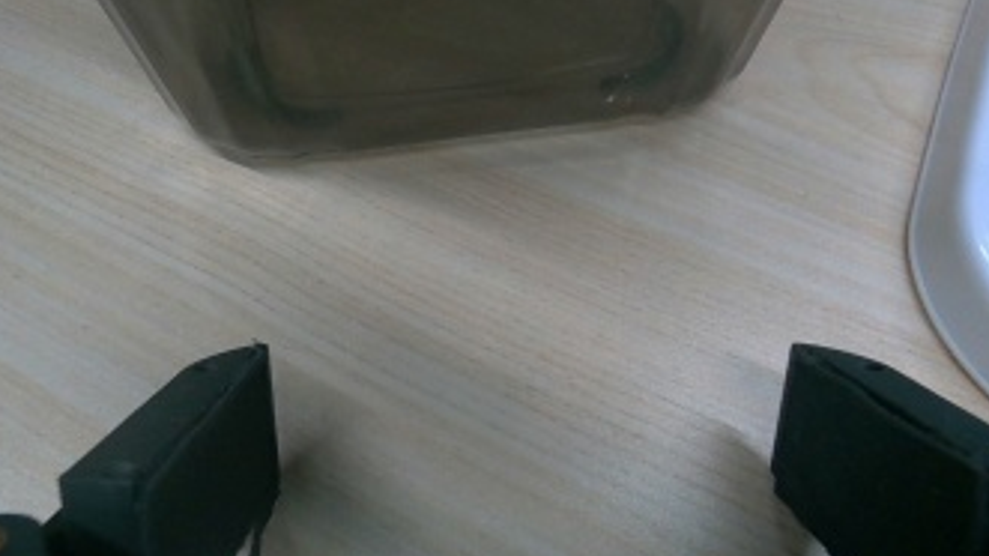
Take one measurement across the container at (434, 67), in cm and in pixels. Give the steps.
True span ≈ 11.7 cm
Edge pixels: (147, 71), (736, 71)
Span in pixels = 736 - 147 = 589 px
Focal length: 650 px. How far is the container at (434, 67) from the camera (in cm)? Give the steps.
Distance = focal length · true span / span in pixels = 650 · 11.7 / 589 = 12.9 cm
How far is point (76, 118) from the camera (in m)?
0.14
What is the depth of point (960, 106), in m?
0.13
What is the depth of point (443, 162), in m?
0.14
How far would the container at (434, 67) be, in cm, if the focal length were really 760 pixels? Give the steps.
Distance = focal length · true span / span in pixels = 760 · 11.7 / 589 = 15.1 cm
